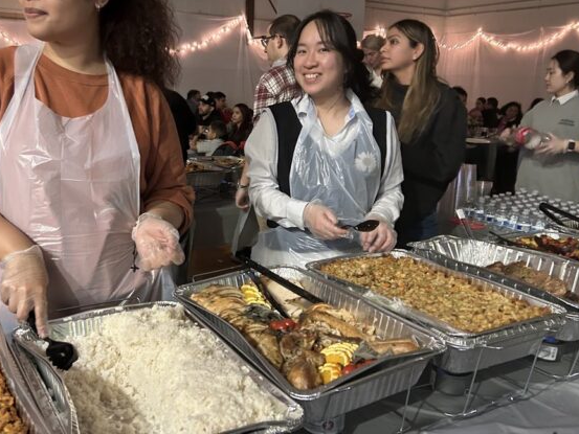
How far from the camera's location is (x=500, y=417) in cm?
114

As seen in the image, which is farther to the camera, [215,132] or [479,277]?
[215,132]

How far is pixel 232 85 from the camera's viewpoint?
1053 centimetres

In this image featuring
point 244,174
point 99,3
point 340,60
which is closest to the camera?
point 99,3

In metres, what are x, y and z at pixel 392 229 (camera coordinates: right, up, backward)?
(0.33, -0.04, -1.78)

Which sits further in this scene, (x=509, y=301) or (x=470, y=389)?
(x=509, y=301)

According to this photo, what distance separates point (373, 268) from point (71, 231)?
89 cm

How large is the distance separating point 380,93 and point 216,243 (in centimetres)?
135

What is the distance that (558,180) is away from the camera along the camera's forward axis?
3163 millimetres

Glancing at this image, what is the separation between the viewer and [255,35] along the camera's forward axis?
10499mm

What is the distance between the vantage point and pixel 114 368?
99cm

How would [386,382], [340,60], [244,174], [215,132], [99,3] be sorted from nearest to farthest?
[386,382]
[99,3]
[340,60]
[244,174]
[215,132]

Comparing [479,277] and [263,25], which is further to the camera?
[263,25]

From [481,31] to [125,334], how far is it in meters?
12.8

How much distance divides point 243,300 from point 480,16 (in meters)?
12.7

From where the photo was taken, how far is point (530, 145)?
301cm

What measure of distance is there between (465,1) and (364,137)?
1231cm

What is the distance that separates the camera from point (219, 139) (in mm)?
4897

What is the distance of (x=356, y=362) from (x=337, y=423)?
119mm

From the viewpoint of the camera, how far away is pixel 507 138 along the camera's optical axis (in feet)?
10.2

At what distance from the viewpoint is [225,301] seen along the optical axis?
128cm

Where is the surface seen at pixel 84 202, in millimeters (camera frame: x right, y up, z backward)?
(-470, 34, -1202)

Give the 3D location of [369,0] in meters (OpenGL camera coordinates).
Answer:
(1.75, 4.80, -12.03)
